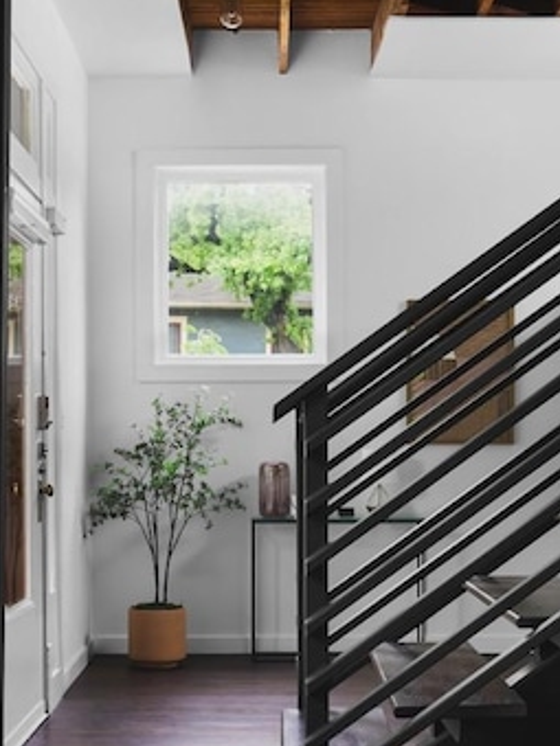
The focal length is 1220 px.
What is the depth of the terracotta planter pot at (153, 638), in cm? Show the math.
Opposite edges: (156, 603), (156, 667)
Real span ≈ 30.9 cm
Span in the image = 667 - 603 = 64 px
Depth = focal length * real span / span in the image = 1220 * 30.9 / 64 = 589.0 cm
